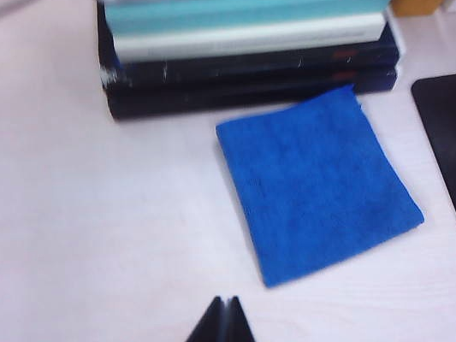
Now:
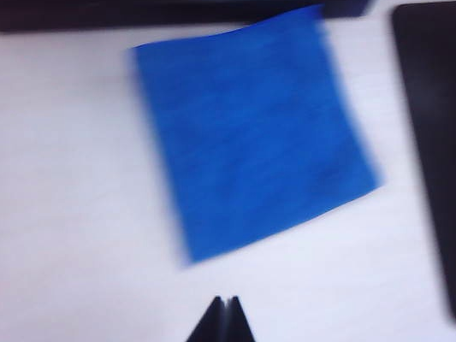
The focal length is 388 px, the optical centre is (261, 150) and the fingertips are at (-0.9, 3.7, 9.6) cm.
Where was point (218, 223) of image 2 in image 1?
[289, 253]
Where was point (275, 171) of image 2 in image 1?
[331, 211]
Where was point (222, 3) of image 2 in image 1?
[281, 89]
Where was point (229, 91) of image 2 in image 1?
[290, 151]
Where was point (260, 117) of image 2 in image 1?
[316, 169]
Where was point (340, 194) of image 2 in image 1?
[387, 229]
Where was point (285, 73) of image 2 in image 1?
[332, 136]
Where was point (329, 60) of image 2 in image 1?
[365, 124]
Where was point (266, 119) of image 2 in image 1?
[320, 171]
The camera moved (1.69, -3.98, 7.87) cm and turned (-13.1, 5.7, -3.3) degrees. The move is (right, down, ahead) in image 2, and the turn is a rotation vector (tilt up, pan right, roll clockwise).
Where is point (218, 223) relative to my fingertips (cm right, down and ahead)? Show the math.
In image 1: (289, 253)
Lens distortion: small
Corrected for the turn = (289, 253) rotated by (13.1, -5.7, 3.3) degrees = (247, 162)
Shift in y = 162 - 223 = -61 px
Pixels from centre = 162 - 150 = 12 px
Depth = (focal length × move down - pixels from centre × move ahead) / shift = (388 × (-3.98) - 12 × 7.87) / (-61) = (-1544.24 - 94.44) / (-61) = -1638.68 / (-61) = 26.9 cm
Right of the camera = (x - centre x) × depth / focal length = (218 - 261) × 26.9 / 388 = -3.0 cm
Down from the camera = (y - centre y) × depth / focal length = (223 - 150) × 26.9 / 388 = 5.1 cm
Offset = (right, down, depth) - fingertips = (-3.0, 5.1, 26.9) - (-0.9, 3.7, 9.6) = (-2.1, 1.4, 17.3) cm
Is that point where the fingertips would close? no
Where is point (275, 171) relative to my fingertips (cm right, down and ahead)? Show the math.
In image 1: (331, 211)
Lens distortion: small
Corrected for the turn = (331, 211) rotated by (13.1, -5.7, 3.3) degrees = (290, 124)
Shift in y = 124 - 171 = -47 px
Pixels from centre = 124 - 150 = -26 px
Depth = (focal length × move down - pixels from centre × move ahead) / shift = (388 × (-3.98) - (-26) × 7.87) / (-47) = (-1544.24 - (-204.62)) / (-47) = -1339.62 / (-47) = 28.5 cm
Right of the camera = (x - centre x) × depth / focal length = (275 - 261) × 28.5 / 388 = 1.0 cm
Down from the camera = (y - centre y) × depth / focal length = (171 - 150) × 28.5 / 388 = 1.5 cm
Offset = (right, down, depth) - fingertips = (1.0, 1.5, 28.5) - (-0.9, 3.7, 9.6) = (1.9, -2.2, 18.9) cm
Is that point where the fingertips would close? no
